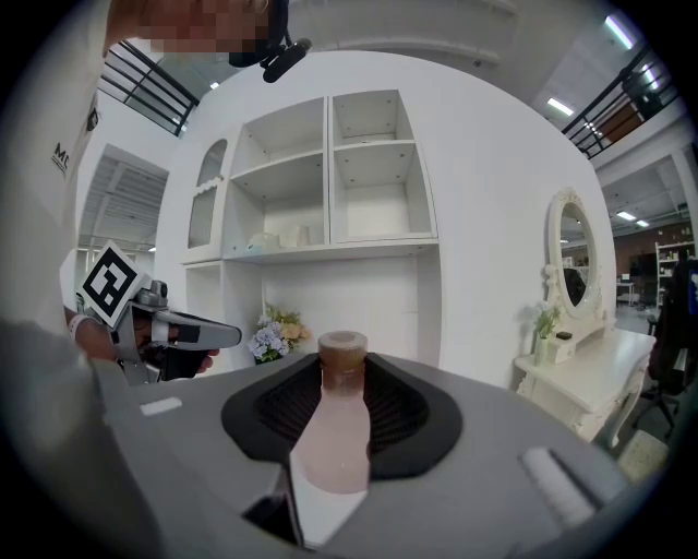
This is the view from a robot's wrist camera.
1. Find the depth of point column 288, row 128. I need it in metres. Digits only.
0.582
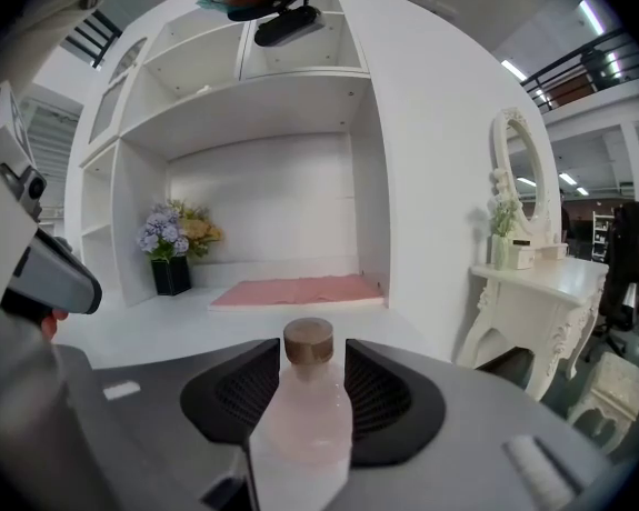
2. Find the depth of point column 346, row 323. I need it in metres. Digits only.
0.280
